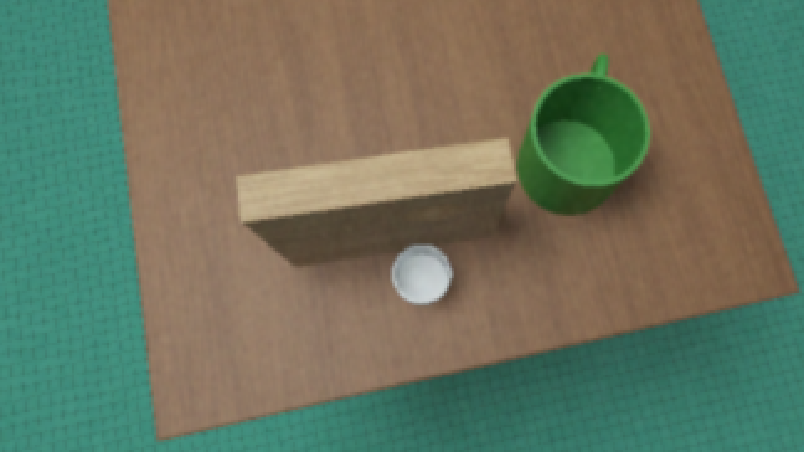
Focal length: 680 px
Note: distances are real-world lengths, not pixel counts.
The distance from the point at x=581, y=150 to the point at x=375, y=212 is 236 millimeters.
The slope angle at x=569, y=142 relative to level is 0°.
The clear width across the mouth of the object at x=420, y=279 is 43 millimeters.
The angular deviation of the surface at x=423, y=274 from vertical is 90°.
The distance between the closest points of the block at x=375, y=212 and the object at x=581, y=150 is 34 millimeters.
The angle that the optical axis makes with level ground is 77°.
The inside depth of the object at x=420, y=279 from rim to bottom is 31 millimeters.
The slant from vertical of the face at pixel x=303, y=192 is 90°.
